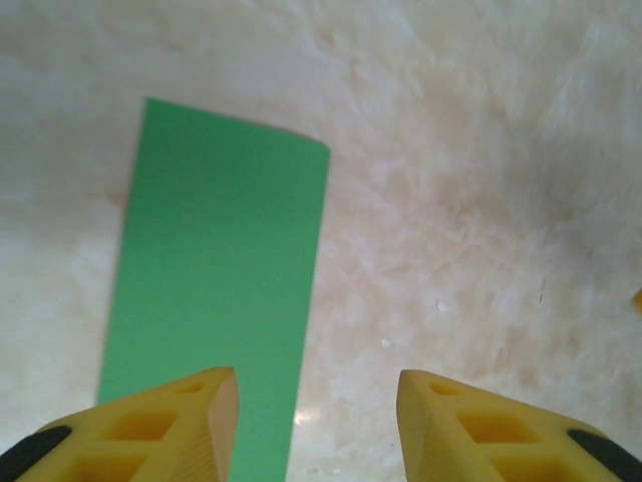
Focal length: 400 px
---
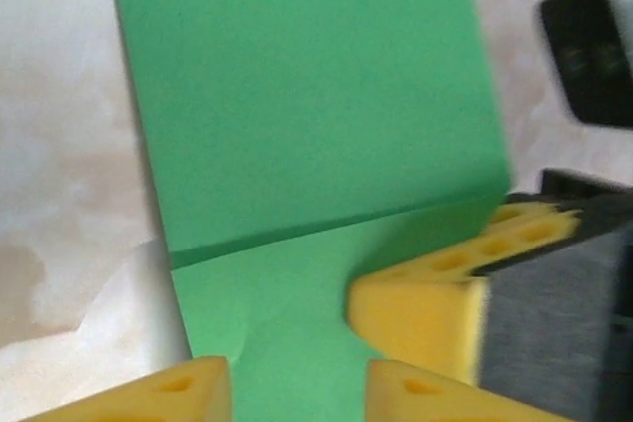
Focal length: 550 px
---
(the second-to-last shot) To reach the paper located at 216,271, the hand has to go left.
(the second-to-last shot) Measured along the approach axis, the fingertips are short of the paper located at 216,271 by 10.1 cm.
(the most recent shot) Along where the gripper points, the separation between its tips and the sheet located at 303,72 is 8.0 cm.
